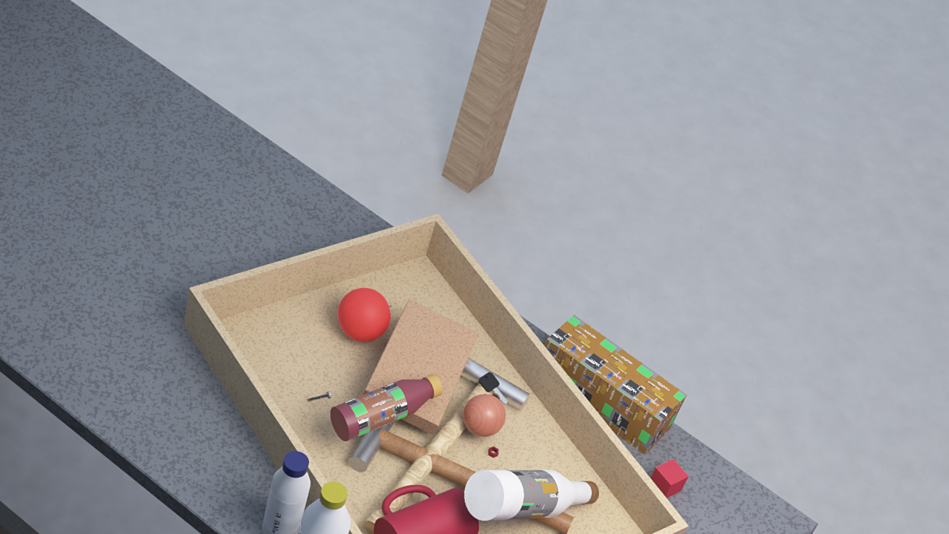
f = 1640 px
> Estimate the distance between the camera and the box at (616,384). Round it.
7ft
> Estimate the distance between the camera and the hammer at (448,435). Round it.
7ft
> Estimate the distance between the camera and the mug at (427,514). Round it.
7ft
> Estimate the distance between the camera and the spot at pixel (476,299). Round it.
8ft
> Estimate the distance between the camera and the spot at pixel (709,345). Round it.
12ft
> Estimate the distance between the camera and the spot at pixel (504,276). Round it.
12ft
> I'm trying to tell which is farther from the camera, the spot at pixel (520,309) or the spot at pixel (652,434).
the spot at pixel (520,309)
> distance camera the spot at pixel (368,472)
Round it.
7ft
